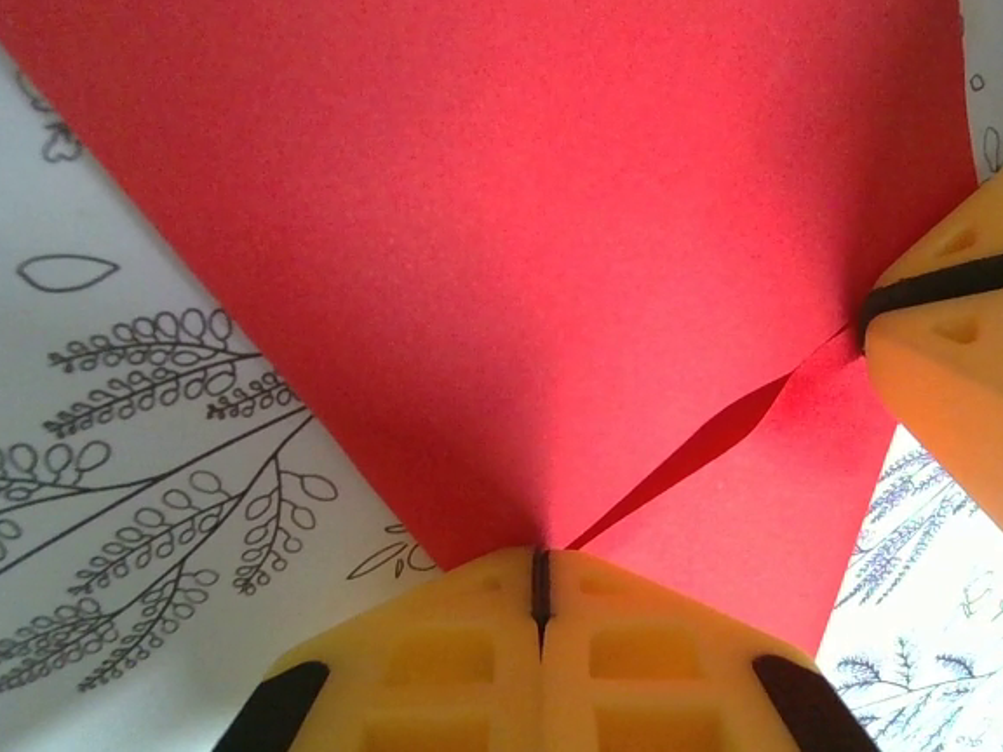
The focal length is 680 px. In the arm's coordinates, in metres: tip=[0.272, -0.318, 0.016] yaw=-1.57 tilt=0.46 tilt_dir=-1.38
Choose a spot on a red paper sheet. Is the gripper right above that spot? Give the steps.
Red paper sheet: pixel (533, 187)
Spot straight below the gripper: (534, 576)
Gap right in the picture ≈ 0.000 m
Gap up in the picture ≈ 0.054 m
Picture right, in the arm's axes = (cos(yaw), sin(yaw)) = (cos(-1.57), sin(-1.57)) = (0.001, -1.000)
Picture up, in the arm's axes = (-sin(yaw), cos(yaw)) = (1.000, 0.001)
Move = gap right · picture right + gap up · picture up = 0.000 · (0.001, -1.000) + 0.054 · (1.000, 0.001) = (0.054, 0.000) m
New position = tip + move = (0.272, -0.318) + (0.054, 0.000) = (0.326, -0.318) m
Length of the move = √(0.054² + 0.000²) = 0.054 m
Lined up (within 0.02 m)? 0.054 ≥ 0.02, so no
